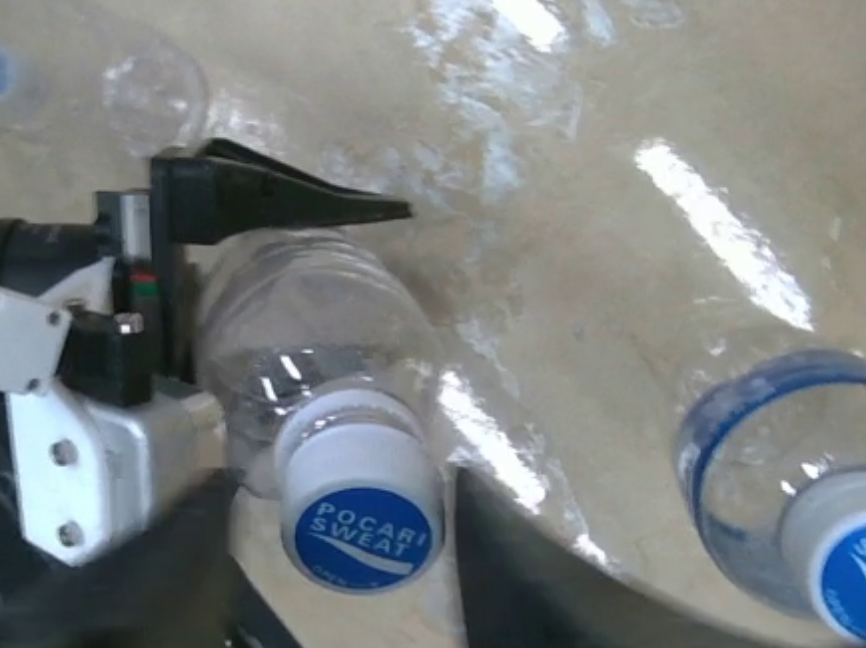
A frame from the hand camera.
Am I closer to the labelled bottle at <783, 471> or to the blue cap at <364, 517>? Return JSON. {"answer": "blue cap"}
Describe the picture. Clear plastic bottles, two with blue-and-white caps, are on a shiny beige surface near a black and silver robotic gripper.
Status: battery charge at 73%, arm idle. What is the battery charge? The battery charge is 73%.
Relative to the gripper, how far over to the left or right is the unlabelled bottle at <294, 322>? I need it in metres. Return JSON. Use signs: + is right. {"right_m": -0.011}
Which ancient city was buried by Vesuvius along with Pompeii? Herculaneum
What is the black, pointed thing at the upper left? A gripper finger
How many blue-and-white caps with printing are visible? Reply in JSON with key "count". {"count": 2}
